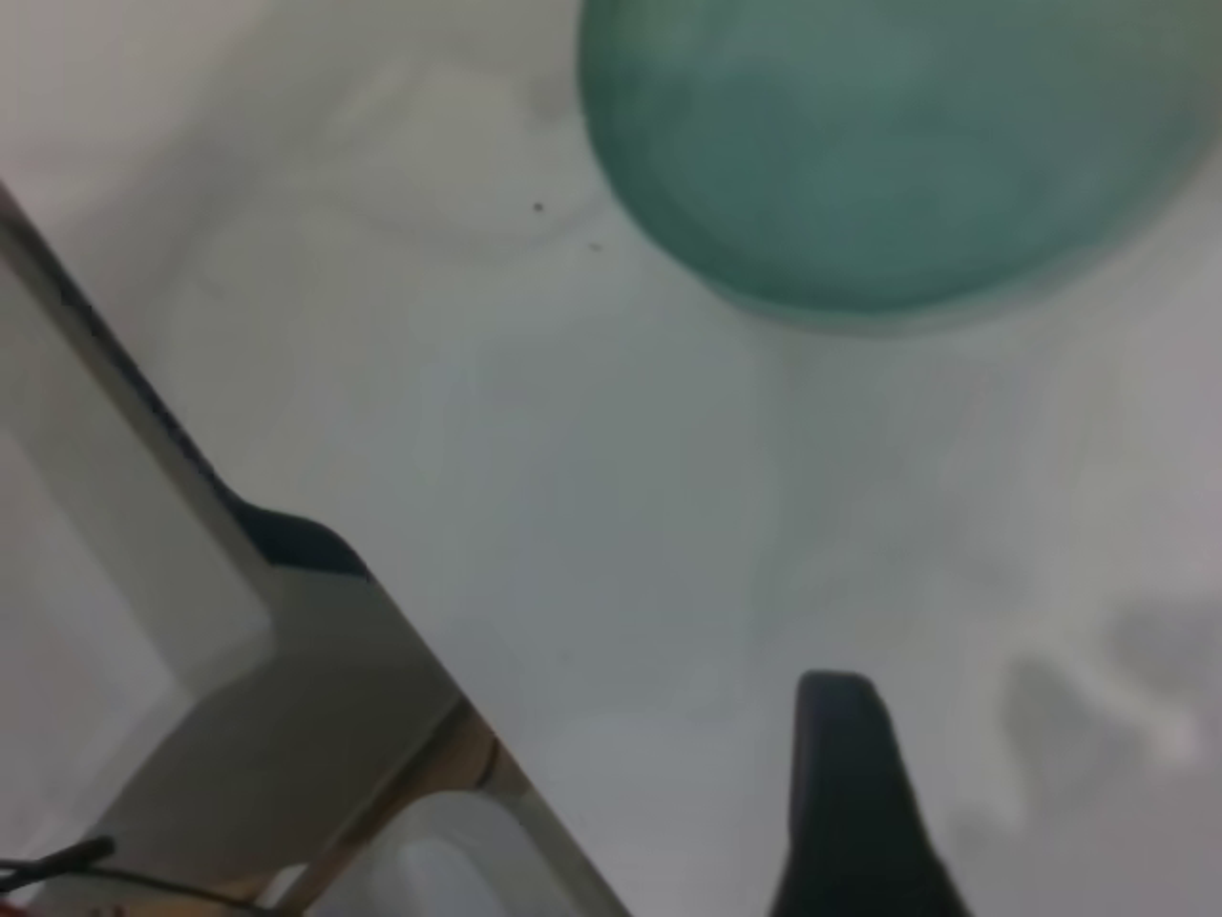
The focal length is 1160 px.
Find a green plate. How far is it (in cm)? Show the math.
Position in the image: (881, 151)
Opposite edges: (598, 159), (1200, 159)
Size in pixels = 1200 - 598 = 602 px
True size: about 17.8 cm
Distance = focal length * true size / size in pixels = 1160 * 17.8 / 602 = 34.3 cm
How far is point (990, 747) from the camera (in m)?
0.319
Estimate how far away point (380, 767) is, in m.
1.180
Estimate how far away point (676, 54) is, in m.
0.392
